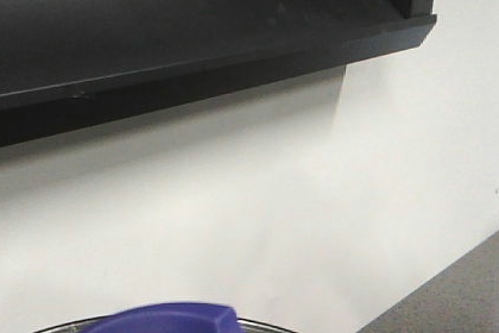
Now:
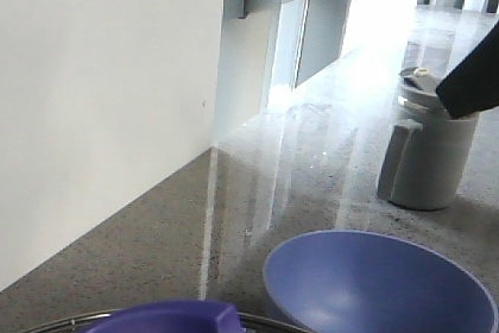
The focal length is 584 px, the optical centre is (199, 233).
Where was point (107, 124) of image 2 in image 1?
[418, 216]
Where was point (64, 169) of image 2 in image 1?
[386, 253]
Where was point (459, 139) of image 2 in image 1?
out of view
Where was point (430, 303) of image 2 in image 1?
out of view
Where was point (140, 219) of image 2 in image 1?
[442, 294]
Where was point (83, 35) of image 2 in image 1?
[409, 152]
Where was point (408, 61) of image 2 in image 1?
out of view
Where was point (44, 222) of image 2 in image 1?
[369, 294]
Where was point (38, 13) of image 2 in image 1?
[382, 143]
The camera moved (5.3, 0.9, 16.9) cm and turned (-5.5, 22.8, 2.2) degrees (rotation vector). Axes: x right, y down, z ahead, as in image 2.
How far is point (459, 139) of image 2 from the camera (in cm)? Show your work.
Match in image 1: out of view, so can't triangulate
Depth ≈ 60.3 cm
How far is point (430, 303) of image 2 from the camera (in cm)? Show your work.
Match in image 1: out of view, so can't triangulate
Depth ≈ 41.9 cm
